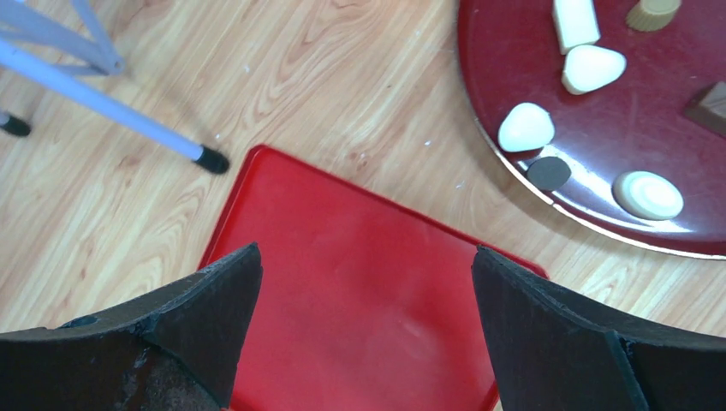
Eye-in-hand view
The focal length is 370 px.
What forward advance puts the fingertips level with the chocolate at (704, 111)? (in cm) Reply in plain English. Still 11 centimetres.
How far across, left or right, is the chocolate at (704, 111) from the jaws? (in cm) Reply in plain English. Estimate: 20 centimetres right.
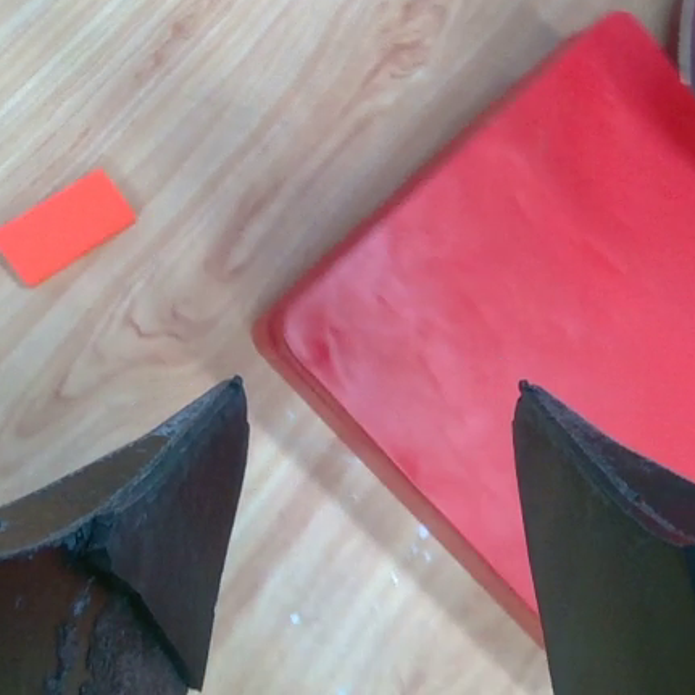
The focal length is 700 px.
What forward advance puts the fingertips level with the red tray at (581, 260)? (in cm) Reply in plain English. Still 11 centimetres.
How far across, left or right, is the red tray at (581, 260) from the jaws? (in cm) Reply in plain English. Estimate: 8 centimetres right.
